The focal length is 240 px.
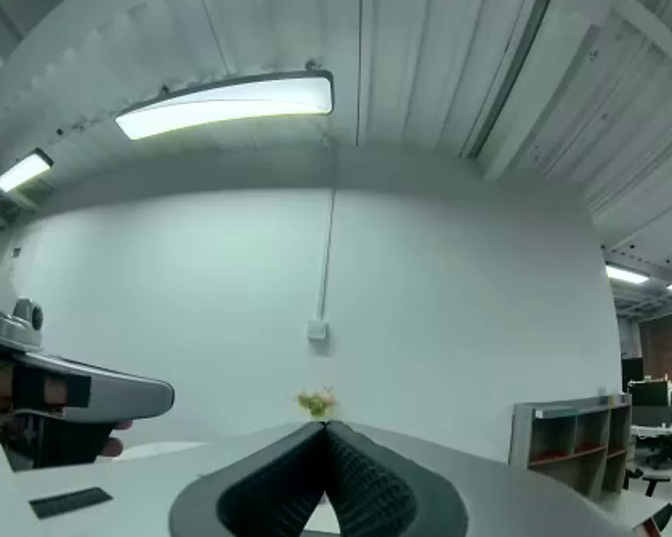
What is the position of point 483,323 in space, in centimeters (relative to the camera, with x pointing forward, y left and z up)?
(110.5, -75.0, -25.6)

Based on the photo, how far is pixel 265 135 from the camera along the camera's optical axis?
1621mm

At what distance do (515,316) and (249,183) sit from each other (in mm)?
1761

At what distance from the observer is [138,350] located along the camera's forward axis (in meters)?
1.089

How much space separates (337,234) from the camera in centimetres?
133.2

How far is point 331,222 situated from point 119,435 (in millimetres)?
1751

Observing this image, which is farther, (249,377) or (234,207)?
(234,207)

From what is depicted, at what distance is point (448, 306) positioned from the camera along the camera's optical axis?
114.6 centimetres

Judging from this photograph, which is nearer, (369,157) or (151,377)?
(151,377)

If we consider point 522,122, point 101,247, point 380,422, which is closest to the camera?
point 380,422

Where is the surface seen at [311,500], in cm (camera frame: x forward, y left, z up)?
(7.6, 1.0, -10.0)

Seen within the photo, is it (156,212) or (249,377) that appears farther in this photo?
(156,212)

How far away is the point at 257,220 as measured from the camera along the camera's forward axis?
139.8 cm

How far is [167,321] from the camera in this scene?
1159 millimetres

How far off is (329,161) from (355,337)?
3.766 feet

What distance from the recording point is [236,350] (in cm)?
108.5

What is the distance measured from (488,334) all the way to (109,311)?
2.231 meters

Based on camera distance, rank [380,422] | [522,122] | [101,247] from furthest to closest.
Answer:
[101,247] > [522,122] > [380,422]

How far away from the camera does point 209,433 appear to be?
0.910 m

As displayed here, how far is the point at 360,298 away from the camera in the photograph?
117.7 cm

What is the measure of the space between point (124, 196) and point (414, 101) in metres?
2.237

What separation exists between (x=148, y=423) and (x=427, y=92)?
7.827 feet

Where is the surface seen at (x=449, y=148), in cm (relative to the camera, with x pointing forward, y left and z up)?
(152.8, -76.5, 83.0)
